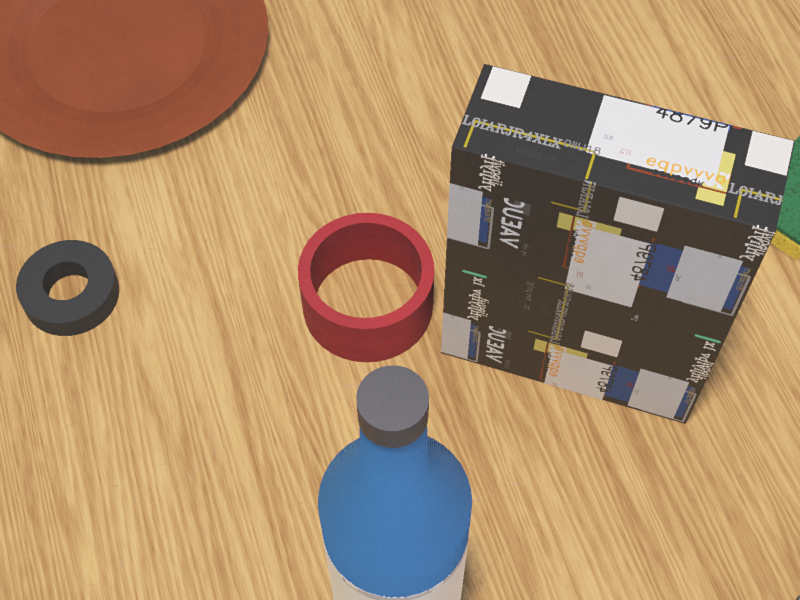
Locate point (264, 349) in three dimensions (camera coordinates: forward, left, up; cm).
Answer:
(85.7, 9.5, -3.5)

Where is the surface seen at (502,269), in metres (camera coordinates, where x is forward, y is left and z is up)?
(0.737, -0.062, 0.018)

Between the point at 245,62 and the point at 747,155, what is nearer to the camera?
the point at 747,155

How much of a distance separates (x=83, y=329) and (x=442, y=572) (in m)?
0.370

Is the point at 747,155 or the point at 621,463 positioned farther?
the point at 621,463

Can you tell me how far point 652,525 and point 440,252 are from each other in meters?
0.248

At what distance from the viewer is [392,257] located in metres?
0.883

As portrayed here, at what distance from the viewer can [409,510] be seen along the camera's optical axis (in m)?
0.560

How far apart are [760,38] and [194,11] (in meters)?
0.464

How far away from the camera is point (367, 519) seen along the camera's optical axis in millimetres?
566

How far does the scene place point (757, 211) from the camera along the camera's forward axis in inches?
24.79

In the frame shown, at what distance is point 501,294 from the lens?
0.762 meters

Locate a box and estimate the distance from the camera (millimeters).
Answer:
(602, 239), 678 millimeters

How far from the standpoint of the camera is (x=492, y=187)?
0.671 m

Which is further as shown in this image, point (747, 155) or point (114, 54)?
point (114, 54)

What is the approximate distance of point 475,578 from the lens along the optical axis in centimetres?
77.4

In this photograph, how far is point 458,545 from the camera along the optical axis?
0.596 metres

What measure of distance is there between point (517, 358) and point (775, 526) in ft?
0.648
